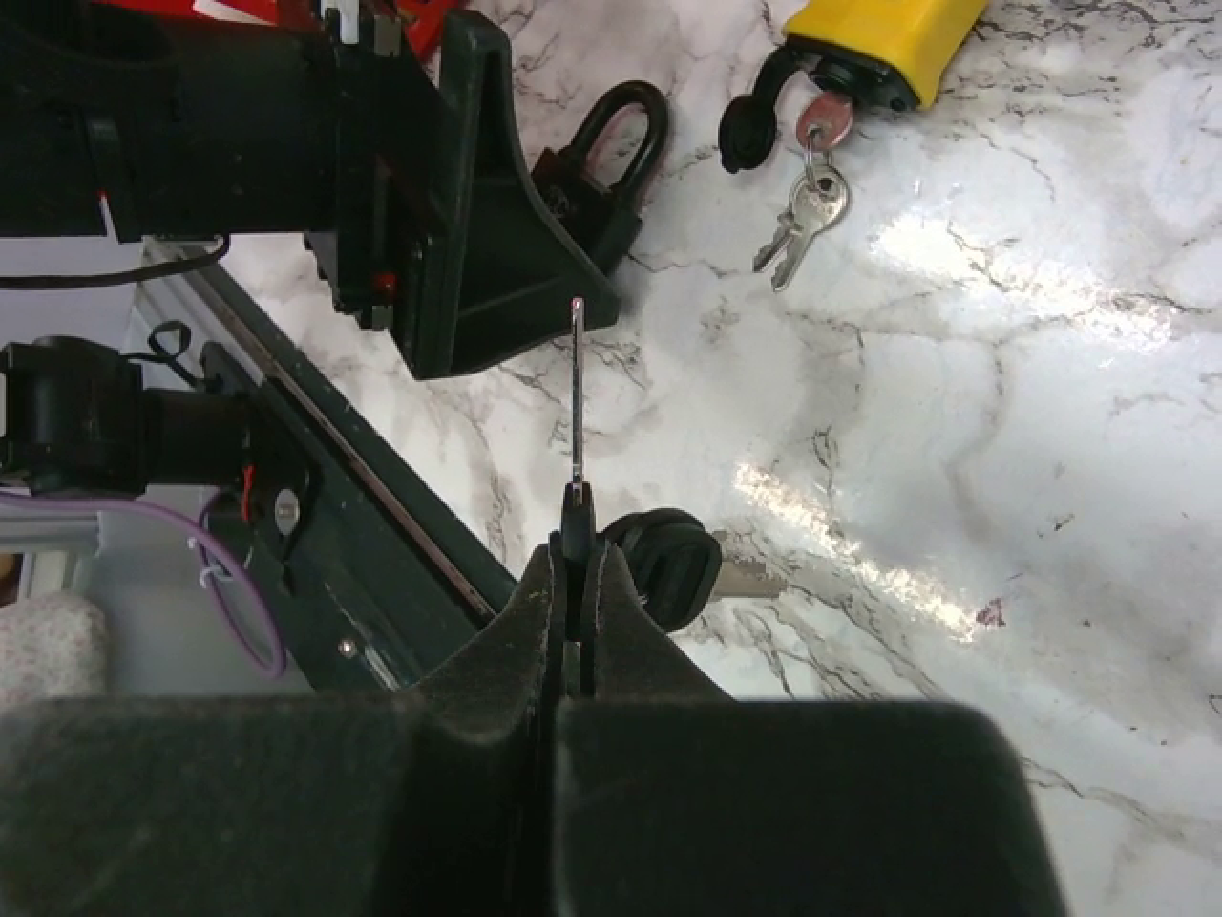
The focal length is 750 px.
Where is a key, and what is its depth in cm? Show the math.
Pixel: (816, 209)
Edge pixels: (769, 267), (837, 173)
Apparent size = √((837 - 769)² + (267 - 173)²) = 116 px
Actual size ≈ 3.6 cm
Depth = focal length × actual size / apparent size = 750 × 3.6 / 116 = 23.3 cm
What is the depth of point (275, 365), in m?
0.502
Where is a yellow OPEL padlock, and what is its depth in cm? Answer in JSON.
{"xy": [881, 52], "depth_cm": 20.0}
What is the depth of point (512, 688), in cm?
7.9
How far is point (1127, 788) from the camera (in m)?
0.184
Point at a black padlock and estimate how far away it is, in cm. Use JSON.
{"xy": [596, 214], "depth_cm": 28.3}
